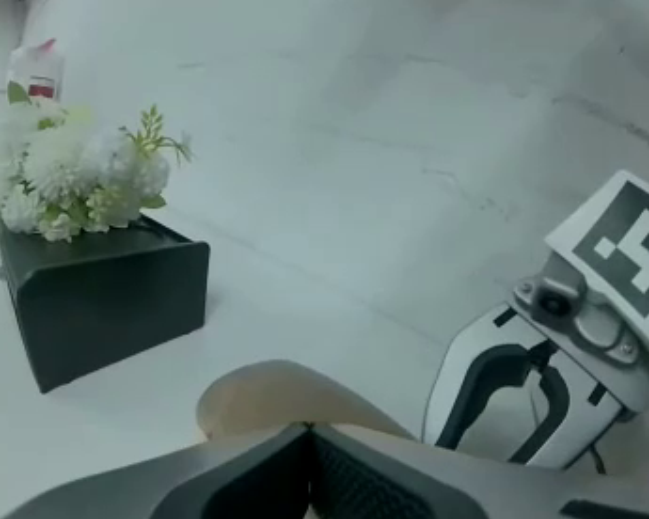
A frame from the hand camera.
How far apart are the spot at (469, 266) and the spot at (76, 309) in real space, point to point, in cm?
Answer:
roughly 36.7cm
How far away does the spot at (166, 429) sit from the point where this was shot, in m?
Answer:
roughly 0.139m
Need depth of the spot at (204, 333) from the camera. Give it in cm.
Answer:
roughly 23.5cm
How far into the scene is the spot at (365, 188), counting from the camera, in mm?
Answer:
roughly 363mm
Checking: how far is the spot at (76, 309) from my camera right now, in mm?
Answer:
roughly 136mm
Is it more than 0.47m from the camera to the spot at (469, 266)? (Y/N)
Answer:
N
